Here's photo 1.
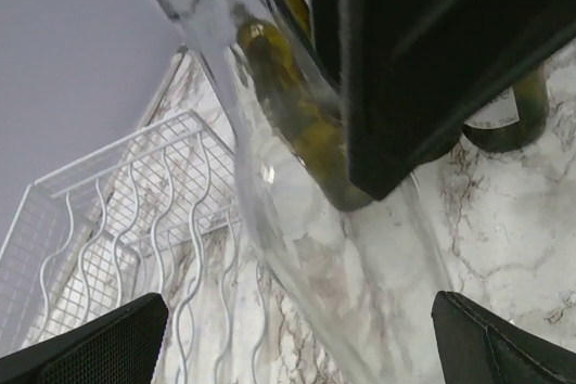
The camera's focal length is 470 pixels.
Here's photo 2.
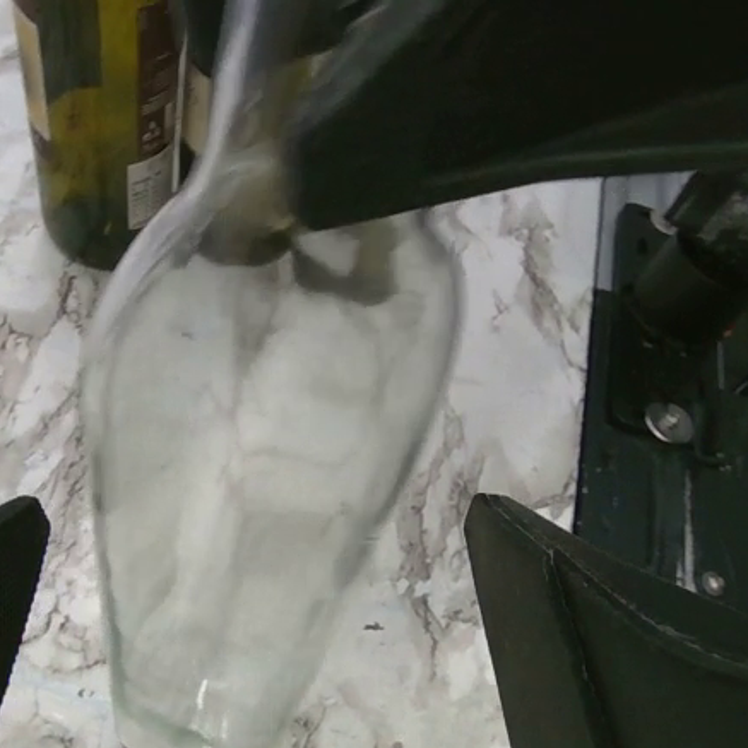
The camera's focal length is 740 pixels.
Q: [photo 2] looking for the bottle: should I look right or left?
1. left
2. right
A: 1
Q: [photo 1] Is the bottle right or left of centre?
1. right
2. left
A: 1
